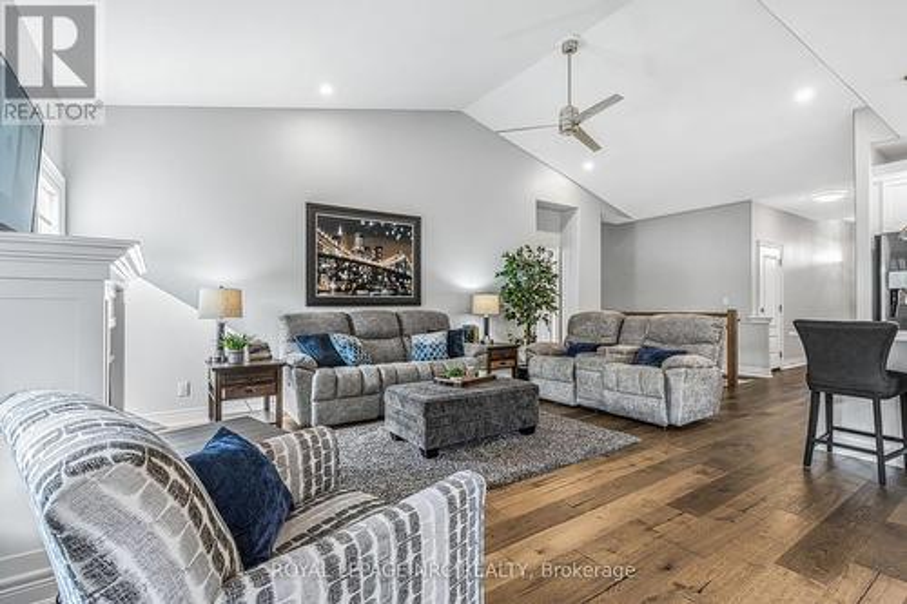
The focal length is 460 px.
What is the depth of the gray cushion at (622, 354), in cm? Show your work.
Edges: (600, 350), (636, 352)
True size ≈ 36.3 cm
Apparent size = √((636 - 600)² + (352 - 350)²) = 36 px
Depth = focal length · true size / apparent size = 460 · 36.3 / 36 = 463.8 cm
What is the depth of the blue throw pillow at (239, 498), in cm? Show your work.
Edges: (208, 440), (271, 556)
True size ≈ 32.0 cm
Apparent size = √((271 - 208)² + (556 - 440)²) = 132 px
Depth = focal length · true size / apparent size = 460 · 32.0 / 132 = 111.5 cm
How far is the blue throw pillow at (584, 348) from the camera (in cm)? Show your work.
Edges: (566, 348), (597, 350)
True size ≈ 34.0 cm
Apparent size = √((597 - 566)² + (350 - 348)²) = 31 px
Depth = focal length · true size / apparent size = 460 · 34.0 / 31 = 504.5 cm
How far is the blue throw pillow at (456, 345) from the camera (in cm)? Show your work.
Edges: (455, 329), (456, 358)
True size ≈ 32.4 cm
Apparent size = √((456 - 455)² + (358 - 329)²) = 29 px
Depth = focal length · true size / apparent size = 460 · 32.4 / 29 = 513.9 cm
